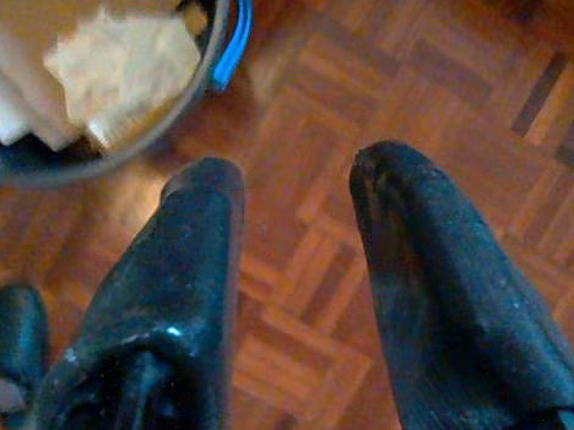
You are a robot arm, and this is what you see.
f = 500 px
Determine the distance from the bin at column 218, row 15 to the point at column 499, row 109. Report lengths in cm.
46 cm
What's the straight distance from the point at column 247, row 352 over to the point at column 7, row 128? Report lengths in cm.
41 cm
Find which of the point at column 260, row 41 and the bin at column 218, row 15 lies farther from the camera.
The point at column 260, row 41
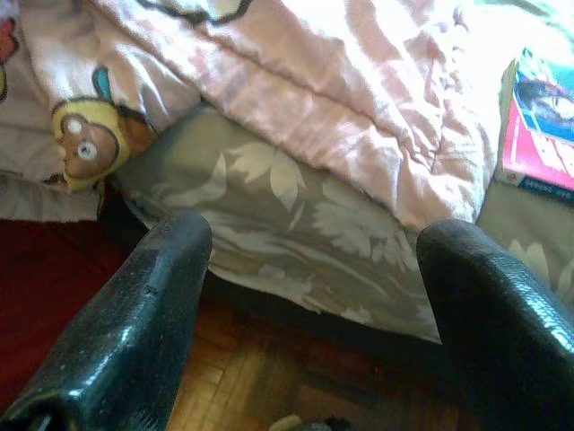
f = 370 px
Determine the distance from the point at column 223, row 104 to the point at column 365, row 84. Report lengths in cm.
11 cm
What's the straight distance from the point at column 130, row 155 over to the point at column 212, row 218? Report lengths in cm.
9 cm
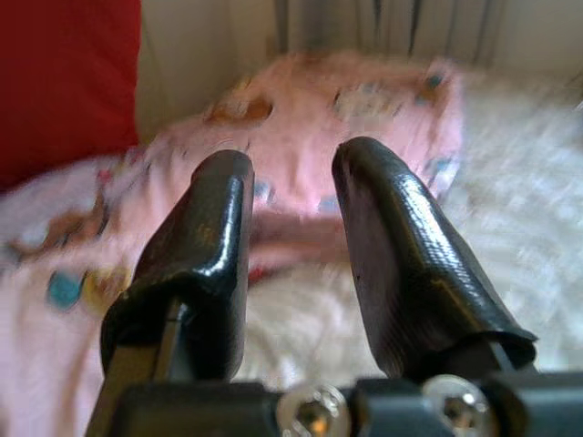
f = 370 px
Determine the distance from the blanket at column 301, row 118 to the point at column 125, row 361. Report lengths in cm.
77 cm
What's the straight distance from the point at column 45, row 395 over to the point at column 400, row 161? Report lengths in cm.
42 cm
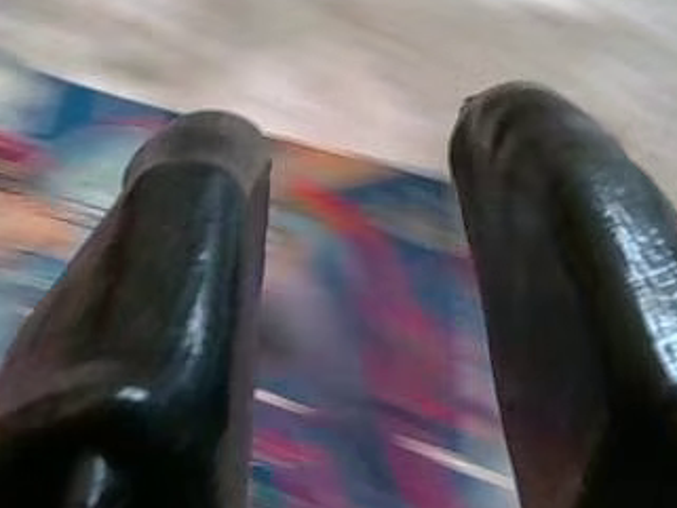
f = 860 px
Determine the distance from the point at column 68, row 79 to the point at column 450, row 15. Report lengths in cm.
11 cm
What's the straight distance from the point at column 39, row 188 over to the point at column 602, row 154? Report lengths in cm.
16 cm
